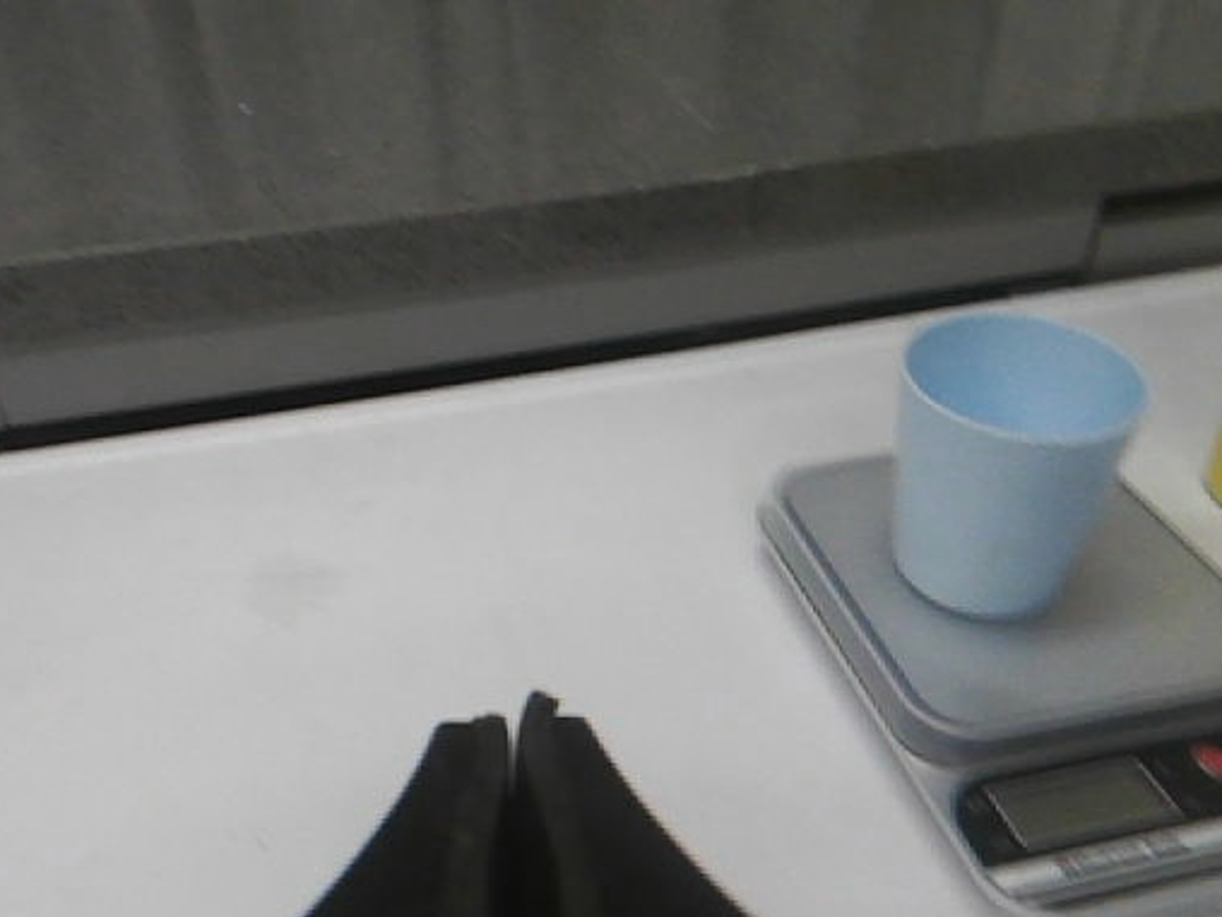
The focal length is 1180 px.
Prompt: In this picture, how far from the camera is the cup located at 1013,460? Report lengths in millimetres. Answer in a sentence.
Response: The camera sees the cup located at 1013,460 at a depth of 364 millimetres.

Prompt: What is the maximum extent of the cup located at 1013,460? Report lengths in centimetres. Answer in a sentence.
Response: The actual length of the cup located at 1013,460 is close to 10.5 centimetres.

